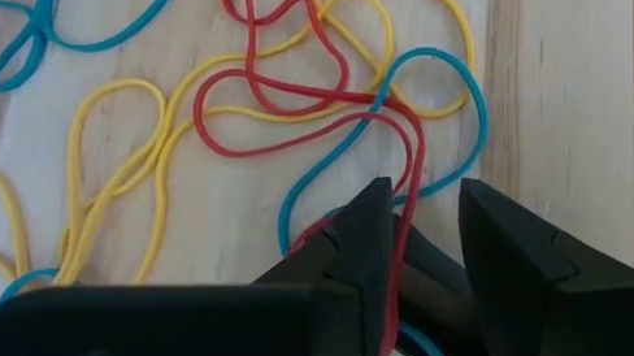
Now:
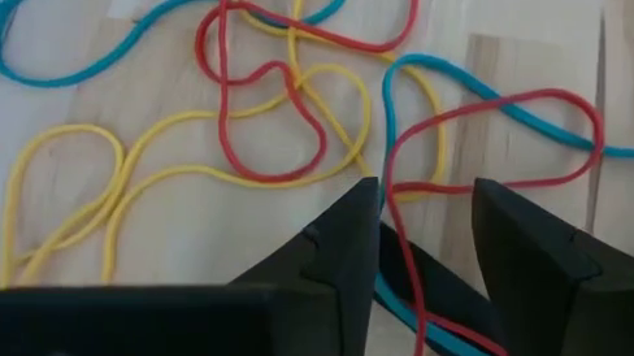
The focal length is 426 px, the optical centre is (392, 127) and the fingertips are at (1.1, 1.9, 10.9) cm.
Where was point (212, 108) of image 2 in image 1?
[241, 50]
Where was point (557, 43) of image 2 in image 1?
out of view
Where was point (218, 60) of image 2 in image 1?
[244, 2]
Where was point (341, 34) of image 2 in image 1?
out of view
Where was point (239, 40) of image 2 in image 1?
out of view
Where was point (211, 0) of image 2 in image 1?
out of view
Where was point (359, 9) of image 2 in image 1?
out of view
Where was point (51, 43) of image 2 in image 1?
[94, 10]
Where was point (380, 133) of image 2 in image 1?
[405, 52]
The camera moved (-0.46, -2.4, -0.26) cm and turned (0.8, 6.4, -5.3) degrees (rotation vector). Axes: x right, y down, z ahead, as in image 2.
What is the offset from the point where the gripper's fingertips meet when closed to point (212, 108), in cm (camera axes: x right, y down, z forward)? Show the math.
Same point in image 1: (241, 50)
Lens distortion: small
Without the rotation = (241, 50) rotated by (-0.8, -6.4, 5.3) degrees = (194, 36)
Shift in y = 36 - 108 = -72 px
Pixels from centre = 36 - 127 = -91 px
Depth = (focal length · move down - pixels from centre · move ahead) / shift = (426 · (-2.4) - (-91) · (-0.26)) / (-72) = (-1022.4 - 23.66) / (-72) = -1046.06 / (-72) = 14.5 cm
Right of the camera = (x - centre x) · depth / focal length = (212 - 392) · 14.5 / 426 = -6.1 cm
Down from the camera = (y - centre y) · depth / focal length = (108 - 127) · 14.5 / 426 = -0.6 cm
From the fingertips = (right, down, depth) - fingertips = (-6.1, -0.6, 14.5) - (1.1, 1.9, 10.9) = (-7.2, -2.5, 3.6) cm
Between the fingers? no
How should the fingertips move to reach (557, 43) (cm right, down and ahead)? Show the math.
Same point in image 1: out of view, so can't triangulate
Depth by eye ≈ 14.3 cm
Right of the camera = (x - centre x) · depth / focal length = (557 - 392) · 14.3 / 426 = 5.5 cm
Down from the camera = (y - centre y) · depth / focal length = (43 - 127) · 14.3 / 426 = -2.8 cm
From the fingertips = (right, down, depth) - fingertips = (5.5, -2.8, 14.3) - (1.1, 1.9, 10.9) = (4.4, -4.7, 3.4) cm
Between the fingers? no
